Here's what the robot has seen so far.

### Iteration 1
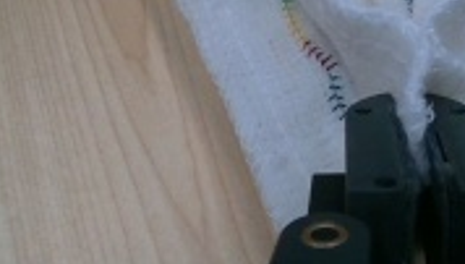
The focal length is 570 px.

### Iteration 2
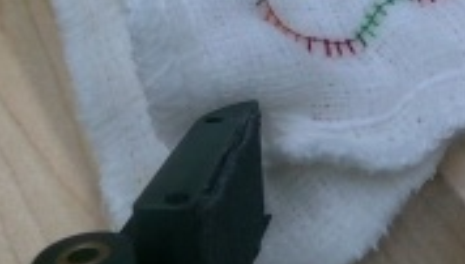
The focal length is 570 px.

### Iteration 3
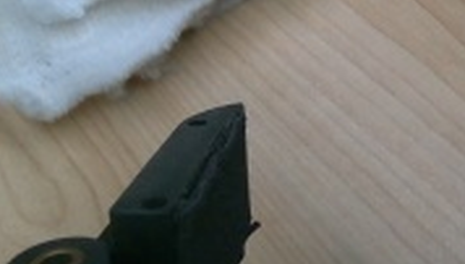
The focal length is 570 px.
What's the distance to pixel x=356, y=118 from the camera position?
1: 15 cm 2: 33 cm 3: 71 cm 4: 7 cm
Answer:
1
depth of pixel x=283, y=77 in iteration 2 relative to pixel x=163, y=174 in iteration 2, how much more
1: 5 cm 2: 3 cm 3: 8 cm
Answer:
2
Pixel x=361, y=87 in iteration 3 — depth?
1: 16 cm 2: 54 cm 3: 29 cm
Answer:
1
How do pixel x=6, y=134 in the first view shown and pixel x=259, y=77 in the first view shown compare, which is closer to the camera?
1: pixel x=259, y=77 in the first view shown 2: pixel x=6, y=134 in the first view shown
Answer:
1
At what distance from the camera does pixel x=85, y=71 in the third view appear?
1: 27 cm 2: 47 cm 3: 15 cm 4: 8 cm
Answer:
3
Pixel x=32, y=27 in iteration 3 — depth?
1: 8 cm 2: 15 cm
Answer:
2
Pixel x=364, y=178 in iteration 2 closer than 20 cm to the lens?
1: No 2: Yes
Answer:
2
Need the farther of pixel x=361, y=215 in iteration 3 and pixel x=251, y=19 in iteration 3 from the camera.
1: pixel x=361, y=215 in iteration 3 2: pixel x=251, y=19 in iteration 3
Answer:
2
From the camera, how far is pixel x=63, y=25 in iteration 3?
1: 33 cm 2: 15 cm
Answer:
2
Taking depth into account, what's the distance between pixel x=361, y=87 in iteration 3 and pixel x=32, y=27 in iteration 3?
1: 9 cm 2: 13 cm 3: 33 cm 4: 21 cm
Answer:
1
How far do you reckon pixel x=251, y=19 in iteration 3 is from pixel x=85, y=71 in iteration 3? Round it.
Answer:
5 cm
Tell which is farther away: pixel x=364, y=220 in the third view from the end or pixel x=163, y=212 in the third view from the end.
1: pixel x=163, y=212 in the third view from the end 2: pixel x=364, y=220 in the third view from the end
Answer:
1
